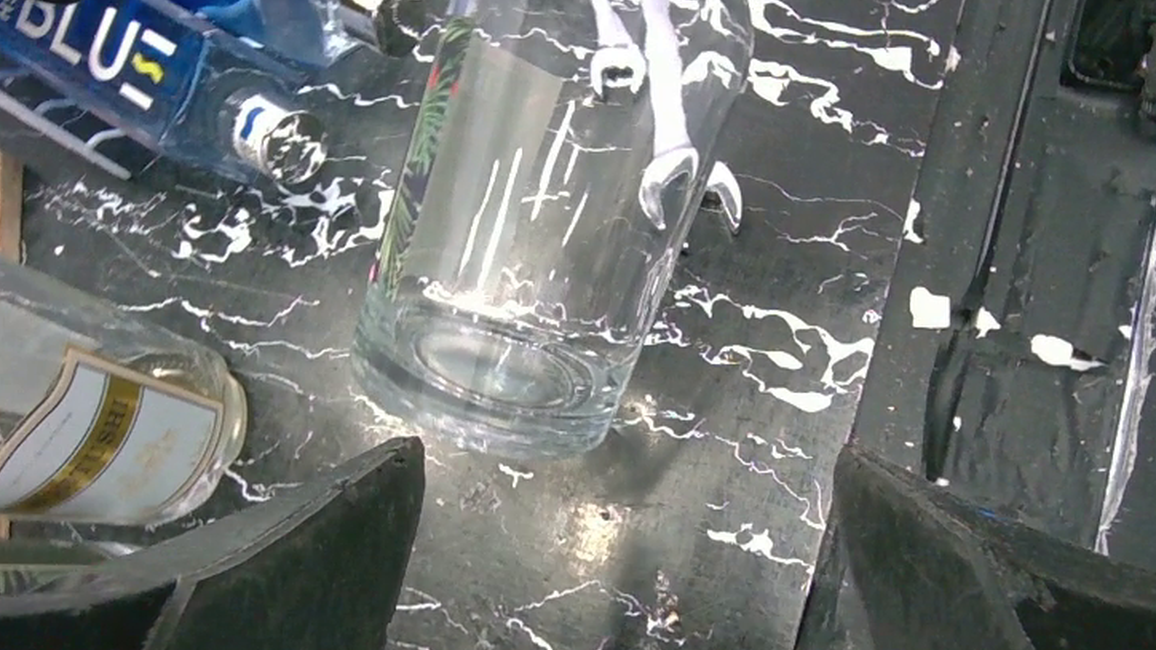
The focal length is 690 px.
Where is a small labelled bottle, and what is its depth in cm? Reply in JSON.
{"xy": [106, 400], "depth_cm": 24.3}
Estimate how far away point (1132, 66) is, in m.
0.318
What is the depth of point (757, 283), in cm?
31.3
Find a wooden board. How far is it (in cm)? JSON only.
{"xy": [8, 187], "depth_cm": 36.7}
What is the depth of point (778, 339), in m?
0.305
